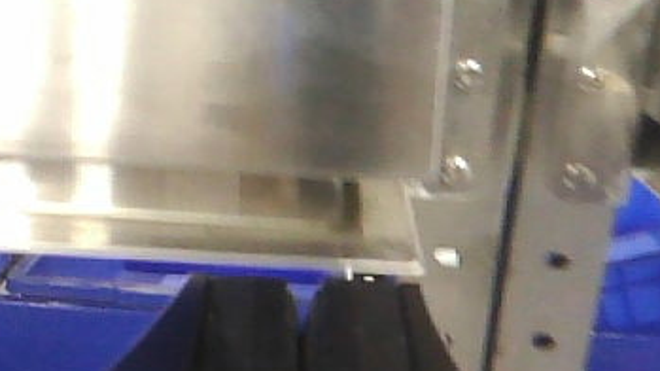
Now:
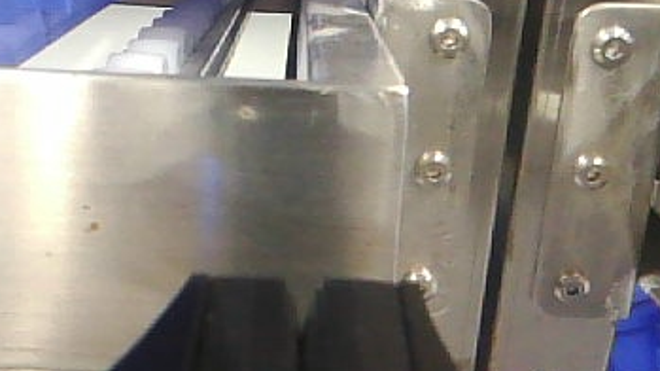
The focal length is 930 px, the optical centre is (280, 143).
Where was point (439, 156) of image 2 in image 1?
[473, 64]
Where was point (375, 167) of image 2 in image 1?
[427, 31]
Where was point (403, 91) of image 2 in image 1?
out of view
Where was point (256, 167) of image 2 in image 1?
[345, 31]
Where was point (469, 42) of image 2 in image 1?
out of view
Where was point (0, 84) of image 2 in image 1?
out of view
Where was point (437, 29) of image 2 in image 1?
out of view
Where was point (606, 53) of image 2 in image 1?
out of view
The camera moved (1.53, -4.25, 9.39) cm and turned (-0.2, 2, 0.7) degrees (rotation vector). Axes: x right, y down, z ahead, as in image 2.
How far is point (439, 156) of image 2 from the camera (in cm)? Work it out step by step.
Match in image 1: (473, 64)
Lens distortion: small
With the camera's turn undone = (473, 64) rotated by (0.2, -2, -0.7) degrees = (438, 59)
Shift in y = 59 - 156 = -97 px
Pixels from centre = 59 - 143 = -84 px
Depth = (focal length * move down - pixels from centre * move ahead) / shift = (930 * (-4.25) - (-84) * 9.39) / (-97) = (-3952.5 - (-788.76)) / (-97) = -3163.74 / (-97) = 32.6 cm
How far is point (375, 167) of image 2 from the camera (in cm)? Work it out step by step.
Match in image 1: (427, 31)
Lens distortion: small
With the camera's turn undone = (427, 31) rotated by (0.2, -2, -0.7) degrees = (393, 27)
Shift in y = 27 - 167 = -140 px
Pixels from centre = 27 - 143 = -116 px
Depth = (focal length * move down - pixels from centre * move ahead) / shift = (930 * (-4.25) - (-116) * 9.39) / (-140) = (-3952.5 - (-1089.24)) / (-140) = -2863.26 / (-140) = 20.5 cm
